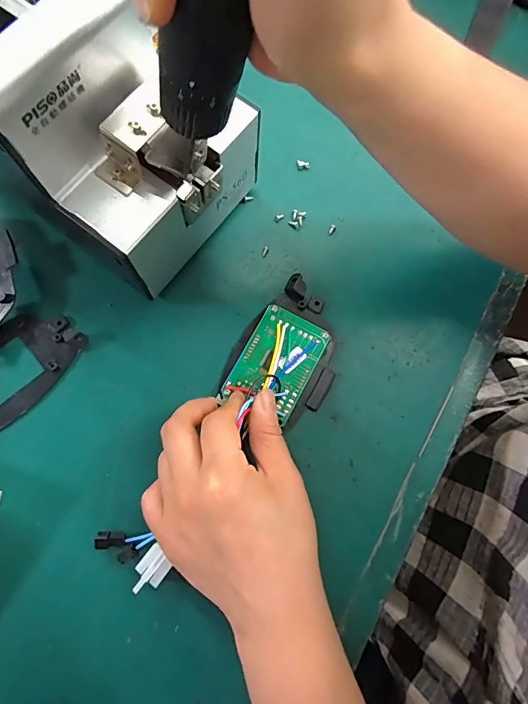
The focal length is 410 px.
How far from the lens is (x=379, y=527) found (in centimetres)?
27.9

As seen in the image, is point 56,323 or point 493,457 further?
point 493,457

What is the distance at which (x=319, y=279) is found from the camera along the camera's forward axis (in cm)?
31.0

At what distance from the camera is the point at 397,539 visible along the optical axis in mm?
275

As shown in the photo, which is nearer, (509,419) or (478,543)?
(478,543)

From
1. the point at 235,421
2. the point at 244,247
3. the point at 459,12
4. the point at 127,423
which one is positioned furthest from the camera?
the point at 459,12

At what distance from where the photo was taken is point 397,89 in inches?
5.87

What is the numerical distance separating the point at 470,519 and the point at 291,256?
25.5 cm

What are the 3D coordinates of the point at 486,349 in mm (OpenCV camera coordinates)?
(161, -3, 305)

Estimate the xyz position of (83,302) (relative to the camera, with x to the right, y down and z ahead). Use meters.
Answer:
(-0.133, -0.037, 0.298)

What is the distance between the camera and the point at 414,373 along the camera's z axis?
11.71 inches

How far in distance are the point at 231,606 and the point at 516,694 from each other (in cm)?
17.4

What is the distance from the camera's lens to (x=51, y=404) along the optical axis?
0.282m

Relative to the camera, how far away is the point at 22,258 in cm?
30.0

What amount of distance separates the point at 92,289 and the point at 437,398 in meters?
0.261

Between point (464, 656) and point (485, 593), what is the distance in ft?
0.171

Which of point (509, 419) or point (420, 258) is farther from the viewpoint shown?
point (509, 419)

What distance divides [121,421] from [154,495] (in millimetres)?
61

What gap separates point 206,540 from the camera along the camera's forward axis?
8.50 inches

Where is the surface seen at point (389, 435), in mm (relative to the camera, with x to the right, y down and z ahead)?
(85, 56, 289)

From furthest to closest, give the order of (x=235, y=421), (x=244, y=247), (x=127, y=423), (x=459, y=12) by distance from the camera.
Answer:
1. (x=459, y=12)
2. (x=244, y=247)
3. (x=127, y=423)
4. (x=235, y=421)

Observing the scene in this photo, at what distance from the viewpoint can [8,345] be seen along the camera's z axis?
28.9cm

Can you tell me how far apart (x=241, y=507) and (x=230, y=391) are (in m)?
0.090
